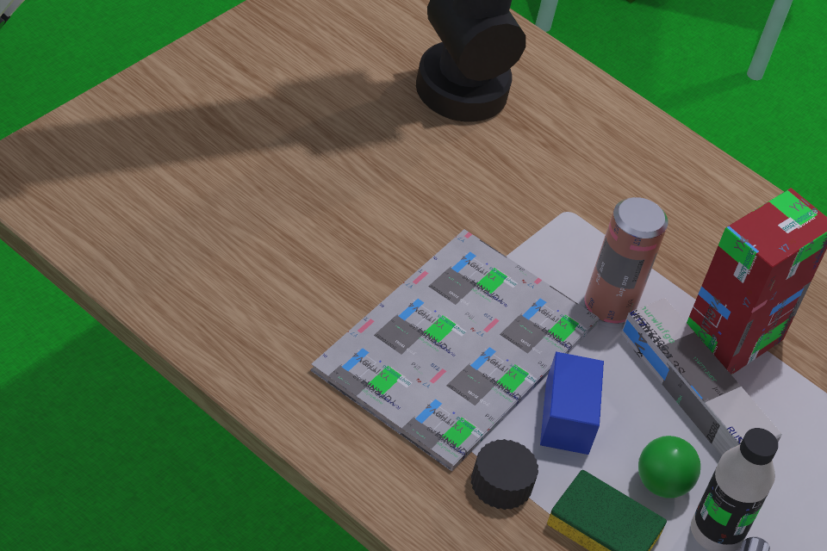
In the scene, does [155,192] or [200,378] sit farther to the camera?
[155,192]

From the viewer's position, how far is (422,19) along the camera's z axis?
79.97 inches

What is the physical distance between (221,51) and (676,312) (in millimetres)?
586

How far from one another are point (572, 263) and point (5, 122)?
1245 millimetres

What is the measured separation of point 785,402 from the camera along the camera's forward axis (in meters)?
1.725

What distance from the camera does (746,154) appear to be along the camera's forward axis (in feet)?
9.677

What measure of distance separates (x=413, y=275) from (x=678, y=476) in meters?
0.339

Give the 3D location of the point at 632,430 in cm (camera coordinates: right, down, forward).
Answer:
(20.8, 14.6, 167.4)

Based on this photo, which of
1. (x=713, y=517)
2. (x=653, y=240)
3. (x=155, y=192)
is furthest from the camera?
(x=155, y=192)

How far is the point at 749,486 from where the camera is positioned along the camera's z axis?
1521 mm

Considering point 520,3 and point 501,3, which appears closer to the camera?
point 501,3

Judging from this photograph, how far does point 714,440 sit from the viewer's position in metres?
1.669

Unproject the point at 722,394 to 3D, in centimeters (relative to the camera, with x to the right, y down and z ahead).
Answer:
(29.2, 11.3, 167.3)

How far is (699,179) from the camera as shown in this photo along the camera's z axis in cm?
192.1

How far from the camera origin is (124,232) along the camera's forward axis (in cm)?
174.5

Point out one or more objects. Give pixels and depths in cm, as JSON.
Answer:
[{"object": "box", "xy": [693, 375], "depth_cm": 168.3}, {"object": "sponge", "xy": [604, 517], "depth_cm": 157.1}]

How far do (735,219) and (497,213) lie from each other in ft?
0.855

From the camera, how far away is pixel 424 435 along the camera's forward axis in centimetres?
162.0
